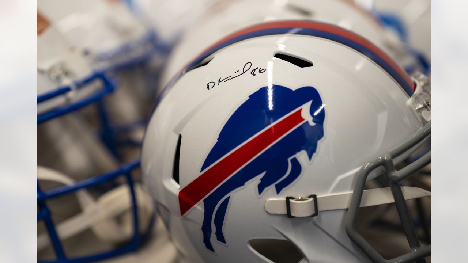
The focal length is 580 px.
<question>In three-dimensional space, how far apart are the blue buffalo silhouette at pixel (272, 156) and the black marker autograph at pixel (232, 77) in millimetres?</question>
<answer>About 82 mm.</answer>
<question>Is the black marker autograph nearer to the point the photo was taken from than the spot at (88, 221)?</question>
<answer>Yes.</answer>
<question>Is the red stripe on logo in excess of 700 mm from the lens?</question>
<answer>No.</answer>
<question>How far away from the viewer does the spot at (315, 224) sit in millimetres?</question>
<answer>About 491 mm.</answer>
